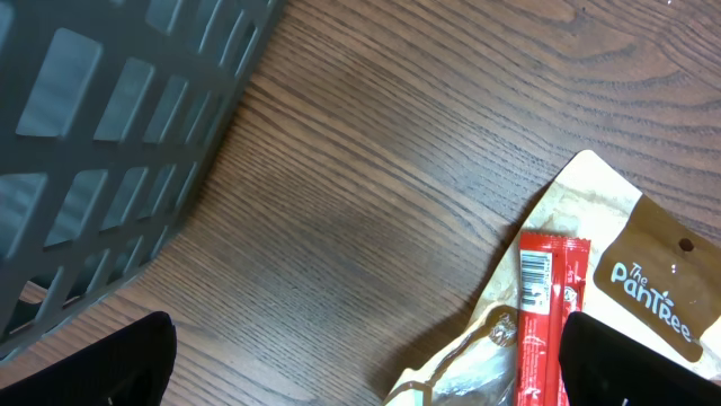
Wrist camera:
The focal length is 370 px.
Which way, right or left, should a helper shove the red stick pack seen at <554, 255>, as seen by the camera, so the gap between it and the gripper grows? -> Right
To move the packet seen at <651, 292> farther from the frame's centre, would a right or left pan of the camera help? -> Left
With the picture turned half a revolution, where would the red stick pack seen at <554, 255> lie relative to the gripper, right or left? -> Left
